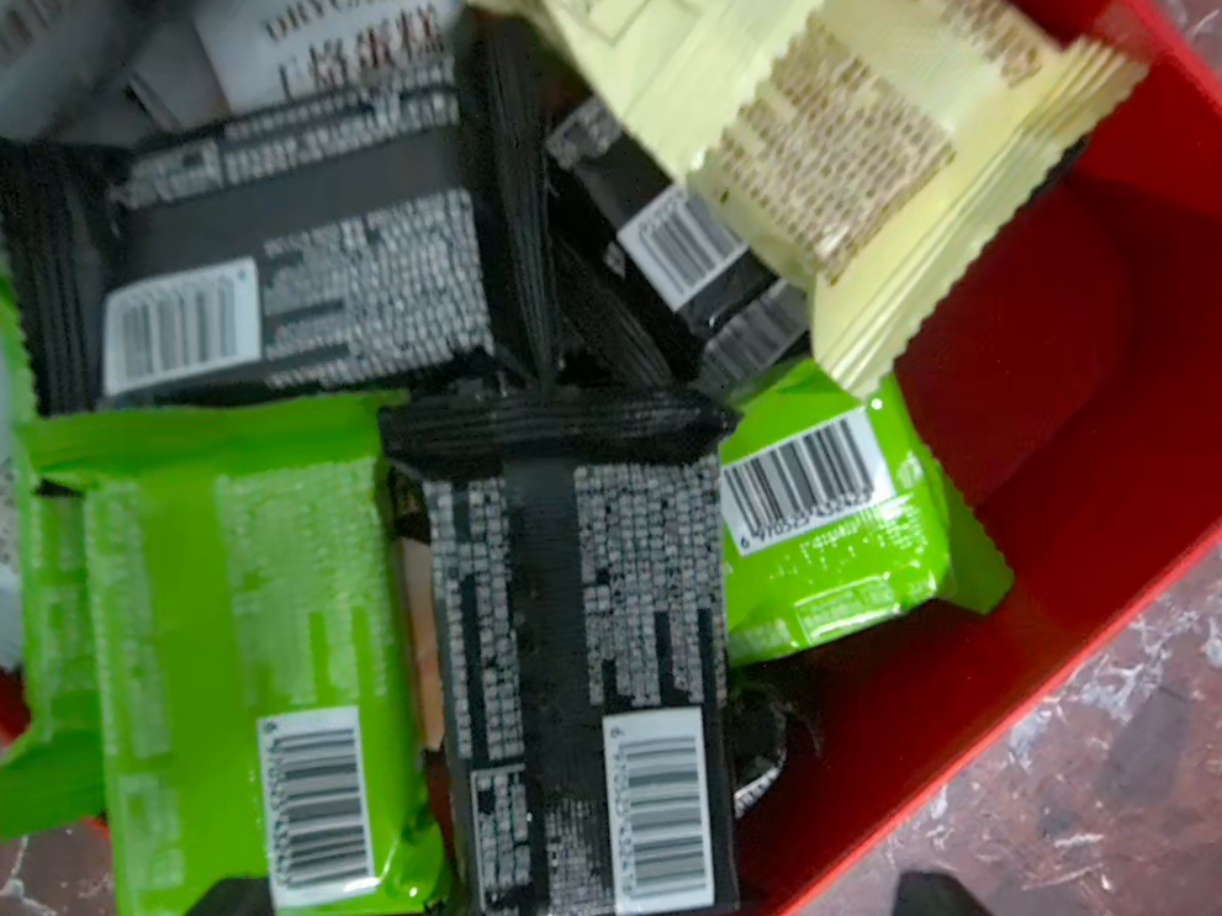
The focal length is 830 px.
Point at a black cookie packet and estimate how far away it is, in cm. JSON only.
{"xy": [315, 245], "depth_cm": 12.2}
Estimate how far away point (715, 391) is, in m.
0.138
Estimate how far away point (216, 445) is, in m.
0.121
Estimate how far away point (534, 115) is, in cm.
12.4
